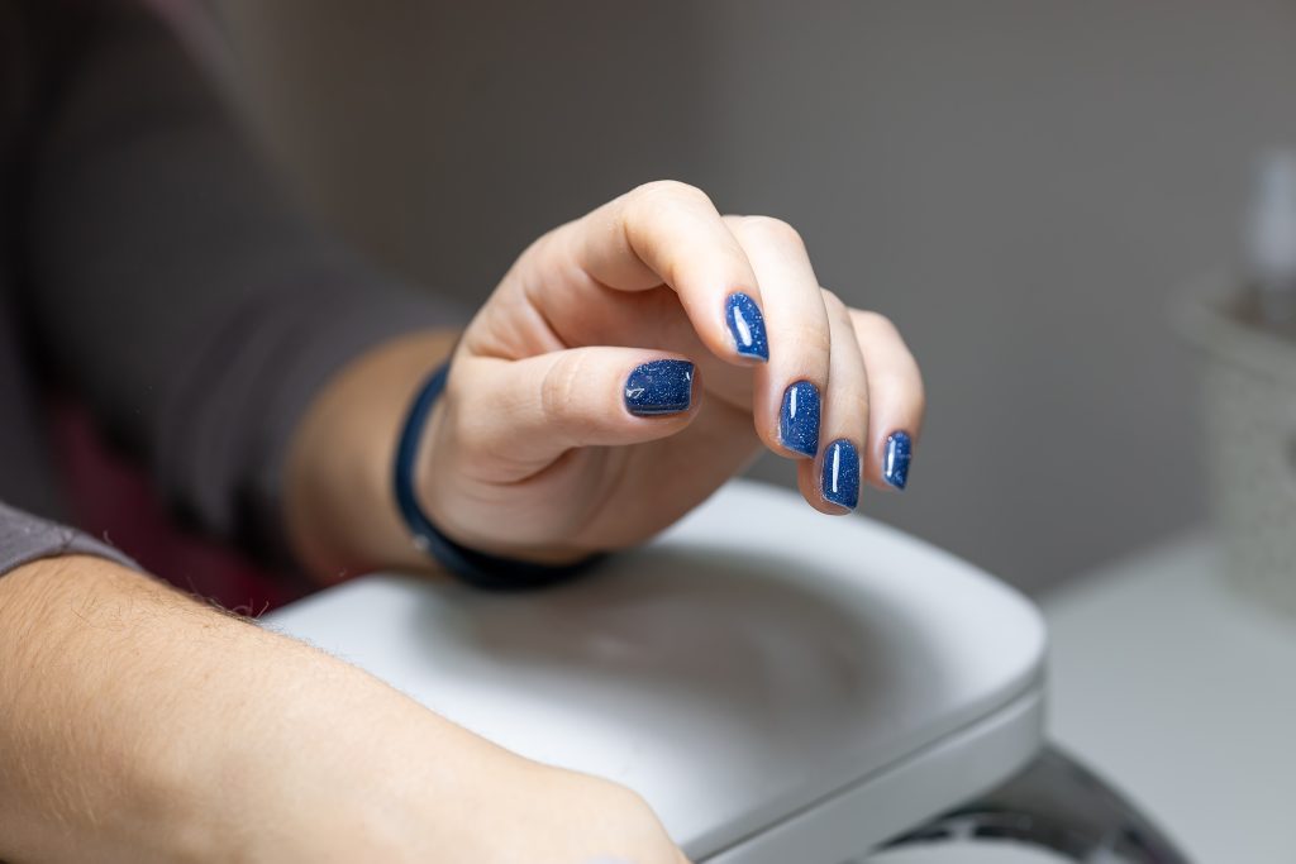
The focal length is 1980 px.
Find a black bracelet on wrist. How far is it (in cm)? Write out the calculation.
Location: (438, 540)
Opposite edges: (401, 429), (510, 590)
Size in pixels = sqrt((510 - 401)^2 + (590 - 429)^2) = 194 px
Physical size: about 5.0 cm
Distance = focal length * physical size / size in pixels = 1980 * 5.0 / 194 = 51.0 cm
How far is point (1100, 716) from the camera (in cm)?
70.0
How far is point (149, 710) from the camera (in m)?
0.38
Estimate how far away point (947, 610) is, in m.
0.48
